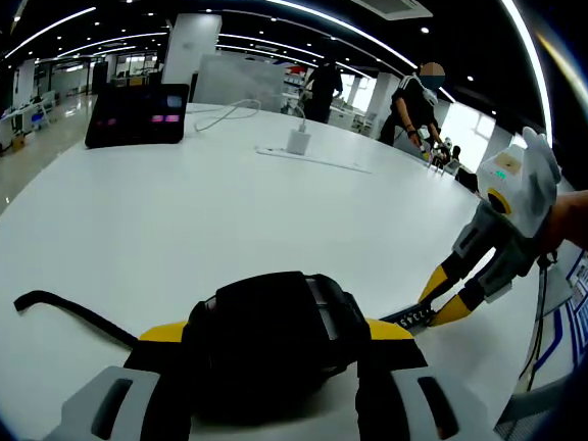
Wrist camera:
What depth would a depth sensor at the camera report for point [241, 191]? Use mm. Leave out the unit.
290
Point [440, 175] is how far from point [298, 232]? Use mm. Leave out the unit.
1310
Point [391, 286] closer than 100 mm to the lens? Yes or no?
No.
Camera-wise, point [298, 232] or point [445, 268], which is closer?
point [445, 268]
which one is more distant point [444, 119] or point [242, 62]
point [444, 119]
How far into the scene is point [440, 175], counting from the camera? Use mm. Leave out the unit.
1123
